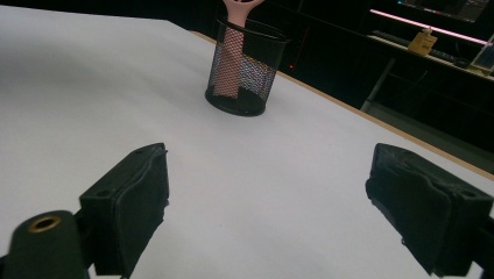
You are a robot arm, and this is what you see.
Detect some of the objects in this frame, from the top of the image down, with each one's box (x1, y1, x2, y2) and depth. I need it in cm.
- pink plastic utensil: [213, 0, 264, 99], 30.0 cm
- black mesh pen holder: [205, 20, 288, 116], 28.0 cm

